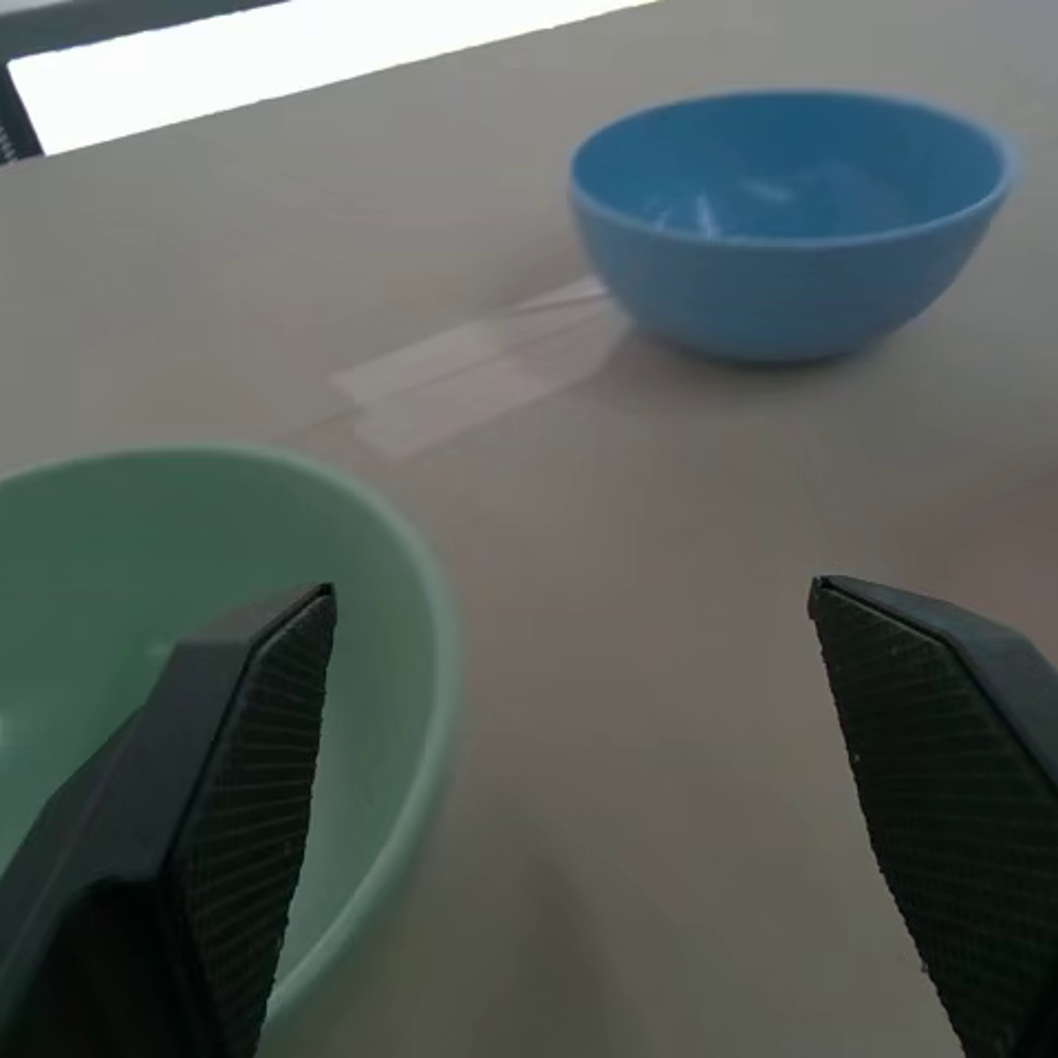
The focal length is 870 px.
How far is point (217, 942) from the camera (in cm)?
6.4
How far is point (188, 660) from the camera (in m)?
0.075
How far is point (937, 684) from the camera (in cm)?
7.6
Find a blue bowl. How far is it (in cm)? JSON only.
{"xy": [832, 181], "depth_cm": 32.9}
